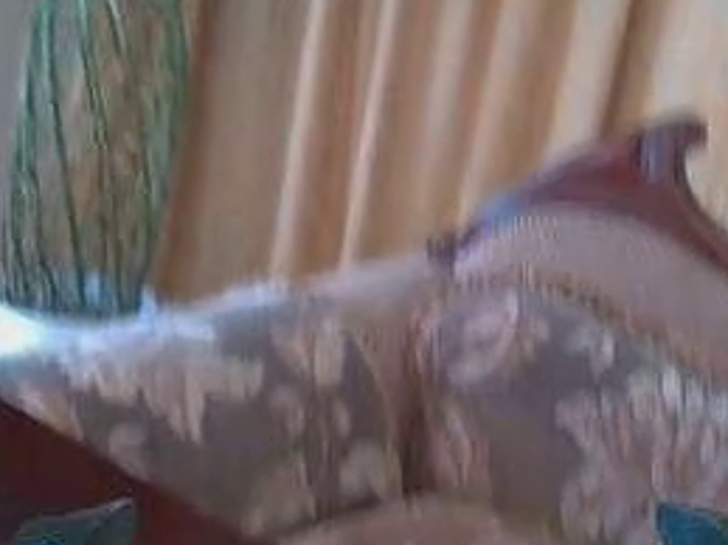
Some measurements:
Prompt: How far into the scene is point x=661, y=46, counting from the camera? [m]
Response: I'd estimate 2.08 m.

Prompt: So how far is point x=417, y=85 from point x=715, y=414? [m]
Response: My estimate is 1.25 m.

Prompt: What's the camera's distance to point x=417, y=85? [m]
Response: Close to 2.36 m.

Prompt: Please tell me the depth of point x=223, y=144 as seen from the camera. [m]
Response: Somewhere near 2.71 m.

Prompt: What's the distance from my viewpoint to point x=493, y=139? [m]
Response: It's about 2.29 m away.

